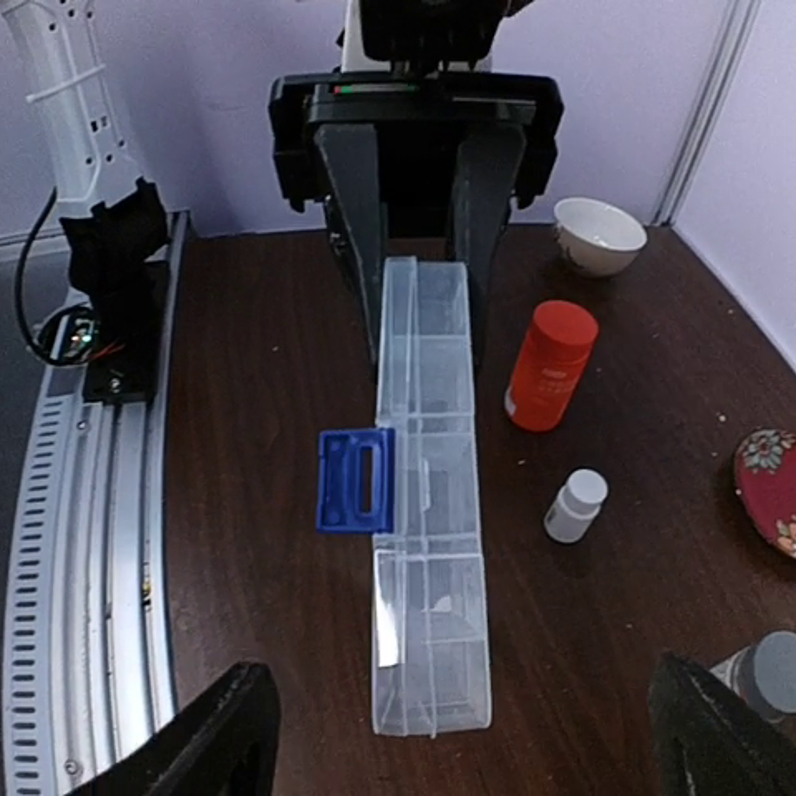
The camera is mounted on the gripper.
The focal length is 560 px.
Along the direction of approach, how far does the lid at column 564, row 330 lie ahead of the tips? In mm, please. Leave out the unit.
341
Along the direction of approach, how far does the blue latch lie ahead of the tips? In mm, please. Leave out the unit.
51
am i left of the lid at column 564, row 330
yep
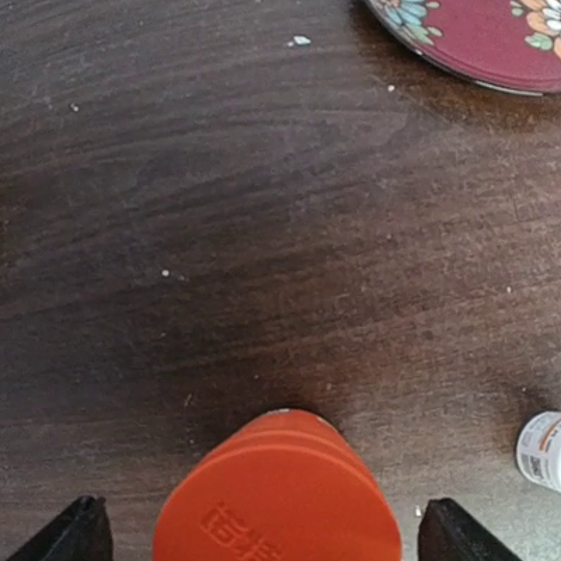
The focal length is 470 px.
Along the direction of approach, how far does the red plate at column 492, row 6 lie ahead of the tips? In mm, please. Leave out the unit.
206
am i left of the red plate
yep
